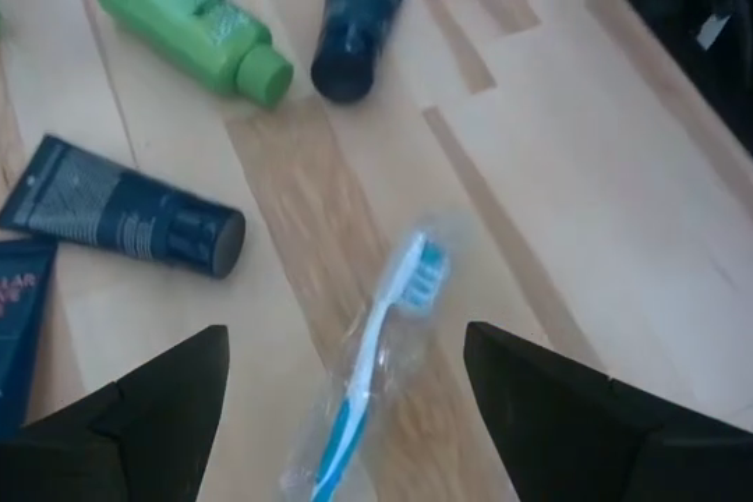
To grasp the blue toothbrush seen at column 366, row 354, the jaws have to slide right.
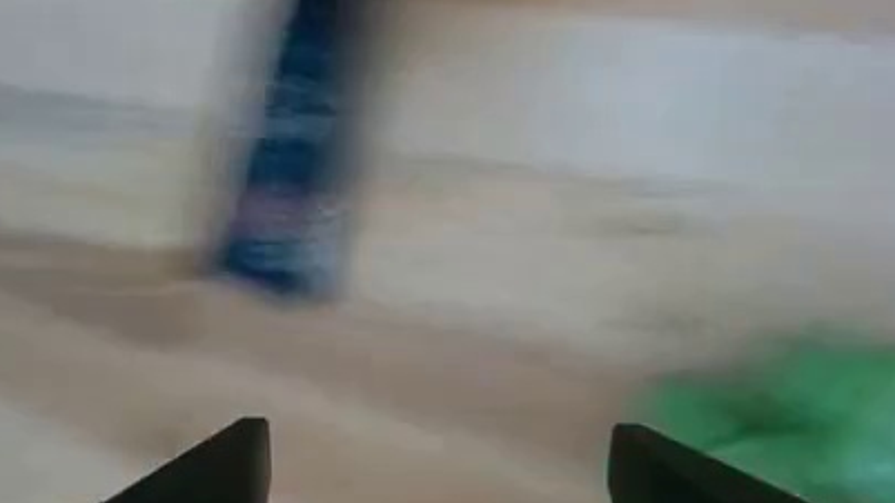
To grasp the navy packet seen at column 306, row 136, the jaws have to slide left.
